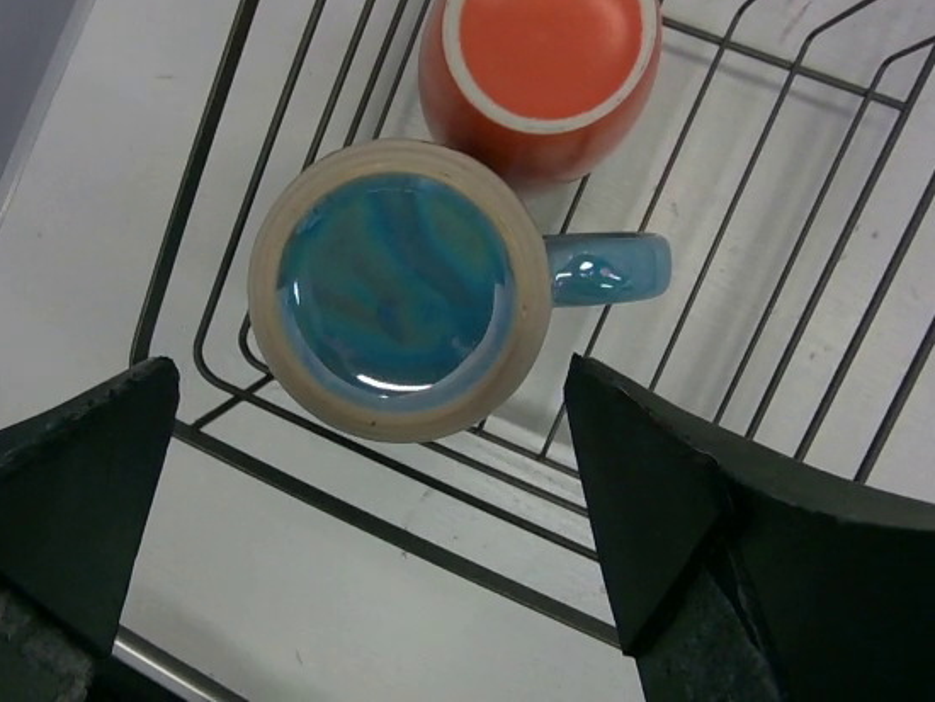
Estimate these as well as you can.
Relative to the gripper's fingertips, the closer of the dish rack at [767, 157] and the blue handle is the blue handle.
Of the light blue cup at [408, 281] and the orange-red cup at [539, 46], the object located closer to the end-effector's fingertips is the light blue cup.
